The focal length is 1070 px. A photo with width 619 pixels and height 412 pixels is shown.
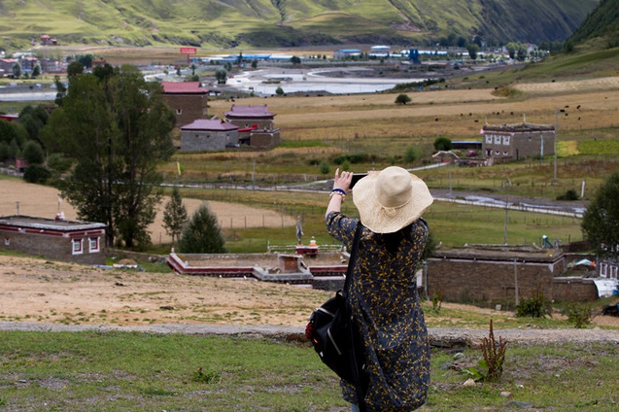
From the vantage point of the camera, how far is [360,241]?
827cm

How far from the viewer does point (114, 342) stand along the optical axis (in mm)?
15584

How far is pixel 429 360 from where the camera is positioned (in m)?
8.49

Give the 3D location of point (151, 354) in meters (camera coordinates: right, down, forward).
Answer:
(-2.21, 2.07, 14.91)

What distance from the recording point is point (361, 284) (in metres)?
8.24

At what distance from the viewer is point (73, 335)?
16012mm

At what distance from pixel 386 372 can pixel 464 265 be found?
38746 millimetres

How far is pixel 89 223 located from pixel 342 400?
35.6 metres

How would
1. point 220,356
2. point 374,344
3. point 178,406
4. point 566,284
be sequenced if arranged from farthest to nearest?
point 566,284, point 220,356, point 178,406, point 374,344

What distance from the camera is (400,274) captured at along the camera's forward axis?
822 cm

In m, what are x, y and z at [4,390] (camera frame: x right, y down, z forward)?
(-3.50, 2.11, 12.19)

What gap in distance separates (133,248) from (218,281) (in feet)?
73.2

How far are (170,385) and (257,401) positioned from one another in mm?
1355

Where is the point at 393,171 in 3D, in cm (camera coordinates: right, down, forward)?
(63, -26, 814)

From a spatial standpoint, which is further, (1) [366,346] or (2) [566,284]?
(2) [566,284]

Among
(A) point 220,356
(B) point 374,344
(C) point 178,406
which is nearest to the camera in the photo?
(B) point 374,344

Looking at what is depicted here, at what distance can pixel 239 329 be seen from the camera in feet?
56.9

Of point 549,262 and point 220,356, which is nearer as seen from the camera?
point 220,356

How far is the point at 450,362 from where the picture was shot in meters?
14.9

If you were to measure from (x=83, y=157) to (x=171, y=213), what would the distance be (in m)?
5.27

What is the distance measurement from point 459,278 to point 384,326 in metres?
38.6

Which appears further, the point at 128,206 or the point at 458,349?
the point at 128,206

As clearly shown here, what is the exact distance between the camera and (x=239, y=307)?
24.3 meters
